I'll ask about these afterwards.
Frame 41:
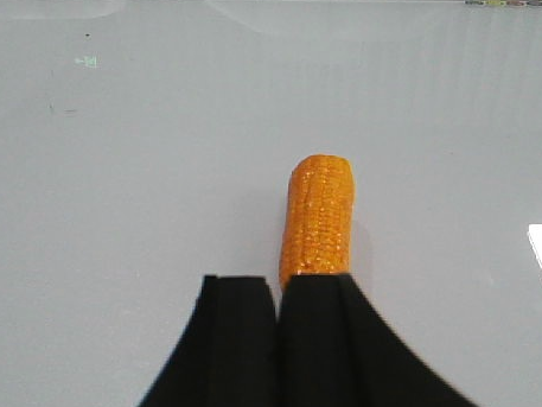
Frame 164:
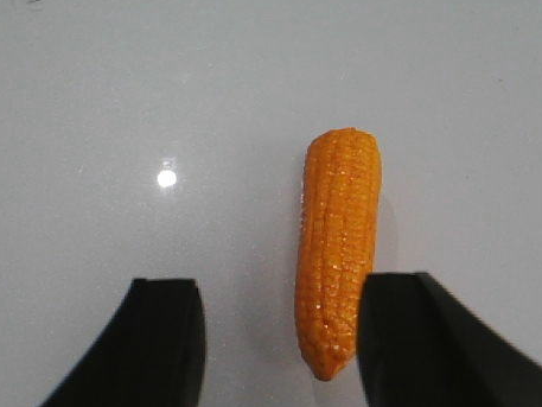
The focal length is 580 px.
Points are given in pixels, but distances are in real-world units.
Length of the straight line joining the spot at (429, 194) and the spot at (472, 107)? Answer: 7.6 centimetres
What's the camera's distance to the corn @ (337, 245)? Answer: 29.7 centimetres
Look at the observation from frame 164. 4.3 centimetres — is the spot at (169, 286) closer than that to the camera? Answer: No
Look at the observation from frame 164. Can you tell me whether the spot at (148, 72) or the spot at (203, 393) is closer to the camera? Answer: The spot at (203, 393)
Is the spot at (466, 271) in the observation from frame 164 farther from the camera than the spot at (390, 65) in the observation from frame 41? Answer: No
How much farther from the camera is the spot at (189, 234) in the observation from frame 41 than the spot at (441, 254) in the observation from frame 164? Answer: 6.0 centimetres
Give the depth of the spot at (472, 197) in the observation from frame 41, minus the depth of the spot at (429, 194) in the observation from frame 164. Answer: 7.3 centimetres
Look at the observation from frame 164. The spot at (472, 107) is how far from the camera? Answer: 38.8 centimetres
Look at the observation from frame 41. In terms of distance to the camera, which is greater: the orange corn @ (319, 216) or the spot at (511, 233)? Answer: The spot at (511, 233)
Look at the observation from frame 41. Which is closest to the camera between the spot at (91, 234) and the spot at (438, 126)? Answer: The spot at (91, 234)
